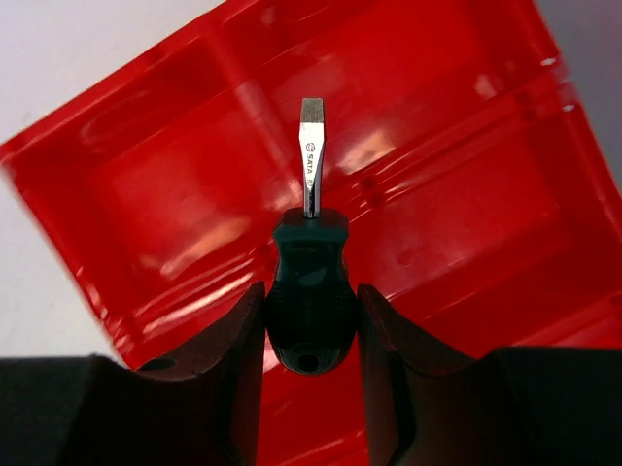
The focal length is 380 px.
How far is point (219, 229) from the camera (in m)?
0.283
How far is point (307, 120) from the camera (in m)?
0.119
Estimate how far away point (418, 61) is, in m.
0.265
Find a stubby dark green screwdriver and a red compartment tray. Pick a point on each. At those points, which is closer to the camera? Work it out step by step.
Stubby dark green screwdriver: pixel (312, 305), depth ≈ 12.6 cm
Red compartment tray: pixel (465, 170), depth ≈ 27.1 cm
Compare the depths: 12.6 < 27.1
Closer: stubby dark green screwdriver
